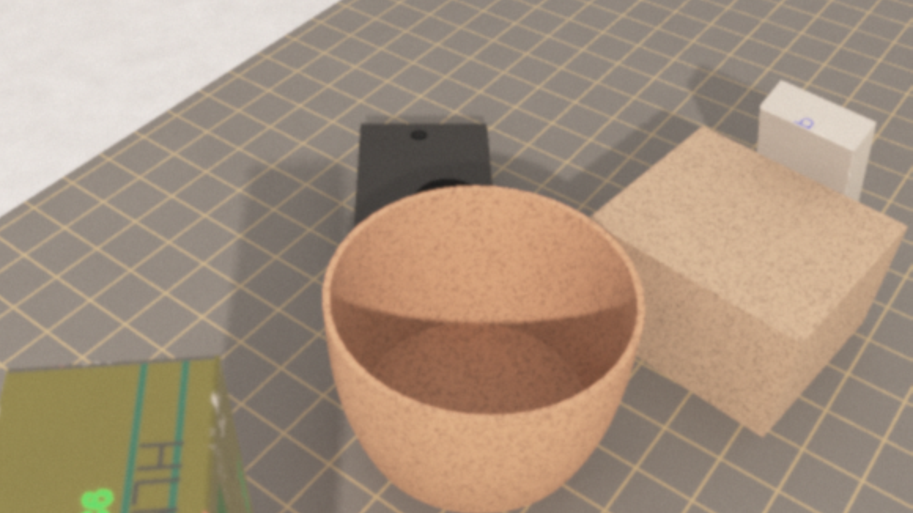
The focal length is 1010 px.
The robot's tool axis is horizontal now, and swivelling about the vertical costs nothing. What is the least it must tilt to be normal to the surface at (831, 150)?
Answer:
around 20 degrees
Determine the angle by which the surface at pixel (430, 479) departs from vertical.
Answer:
around 9 degrees
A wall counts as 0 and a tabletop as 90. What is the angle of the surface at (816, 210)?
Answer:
around 90 degrees
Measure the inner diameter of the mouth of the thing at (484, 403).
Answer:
around 11.8 cm
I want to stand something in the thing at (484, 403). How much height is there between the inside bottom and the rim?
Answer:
around 7.4 cm
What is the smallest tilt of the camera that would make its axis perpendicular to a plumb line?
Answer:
around 45 degrees
